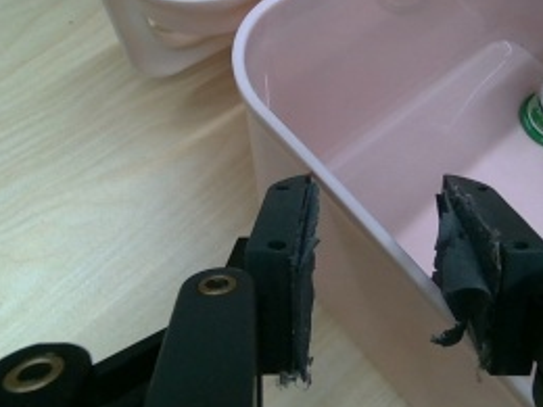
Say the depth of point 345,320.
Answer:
I'd estimate 19.1 cm.
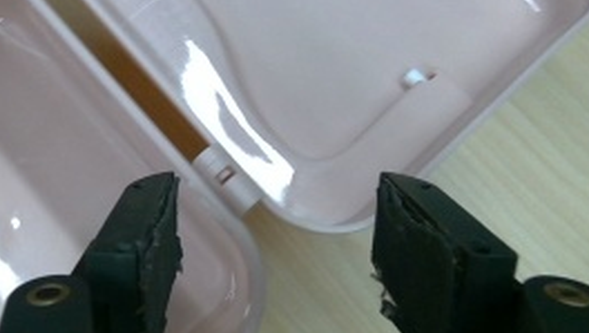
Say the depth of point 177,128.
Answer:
I'd estimate 25.5 cm.
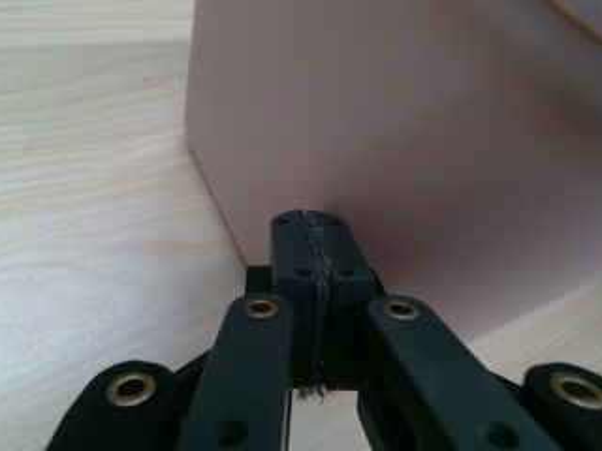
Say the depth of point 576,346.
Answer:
I'd estimate 19.6 cm.
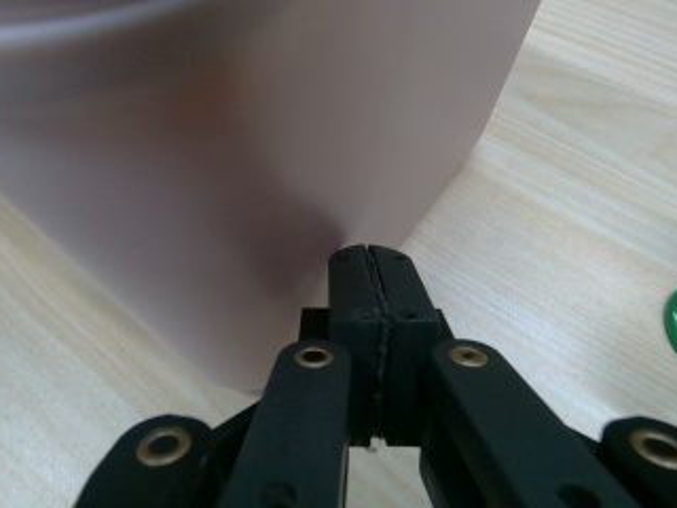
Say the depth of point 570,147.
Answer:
I'd estimate 19.6 cm.
